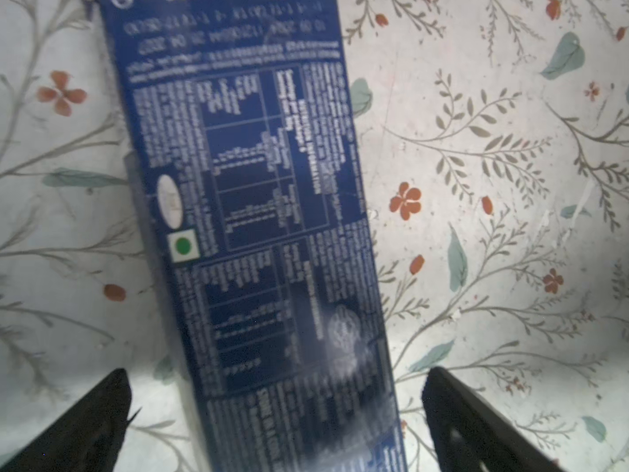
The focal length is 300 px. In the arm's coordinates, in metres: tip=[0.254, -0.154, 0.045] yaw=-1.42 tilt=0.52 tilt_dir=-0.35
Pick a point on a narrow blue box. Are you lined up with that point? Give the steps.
Narrow blue box: at (224, 41)
Where the gripper would land: (276, 382)
Gap right in the picture ≈ -0.017 m
Gap up in the picture ≈ 0.097 m
Picture right, in the arm's axes = (cos(yaw), sin(yaw)) = (cos(-1.42), sin(-1.42)) = (0.150, -0.989)
Picture up, in the arm's axes = (-sin(yaw), cos(yaw)) = (0.989, 0.150)
Move = gap right × picture right + gap up × picture up = -0.017 × (0.150, -0.989) + 0.097 × (0.989, 0.150) = (0.093, 0.031) m
Goal = tip + move = (0.254, -0.154) + (0.093, 0.031) = (0.347, -0.123) m
Length of the move = √(0.093² + 0.031²) = 0.098 m
Lined up (within 0.02 m)? 0.098 ≥ 0.02, so no
